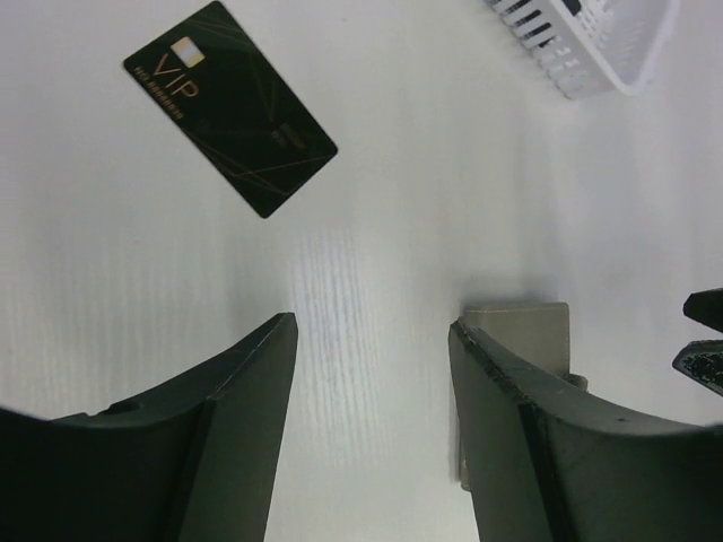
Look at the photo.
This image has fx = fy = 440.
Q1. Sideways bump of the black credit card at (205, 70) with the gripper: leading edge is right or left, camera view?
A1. left

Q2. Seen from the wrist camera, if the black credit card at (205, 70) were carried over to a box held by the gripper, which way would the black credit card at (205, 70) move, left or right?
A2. right

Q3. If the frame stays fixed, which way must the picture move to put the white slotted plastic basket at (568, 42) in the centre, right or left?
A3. left

